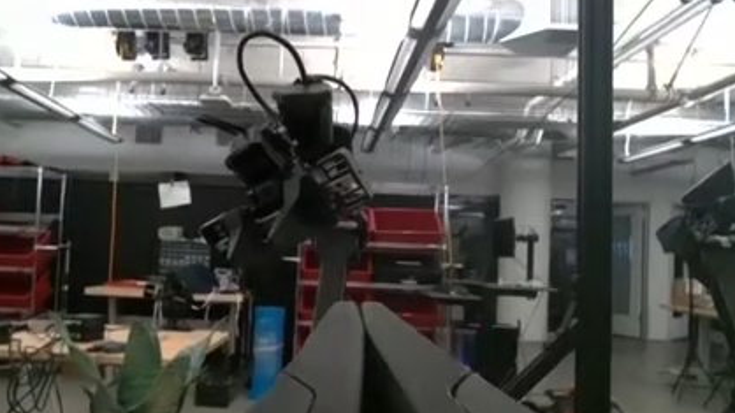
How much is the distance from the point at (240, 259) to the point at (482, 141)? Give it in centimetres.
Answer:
About 505.5 centimetres.
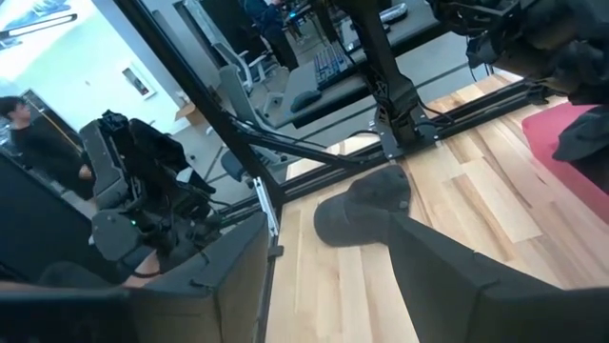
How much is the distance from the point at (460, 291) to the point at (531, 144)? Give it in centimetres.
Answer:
About 61.4 centimetres.
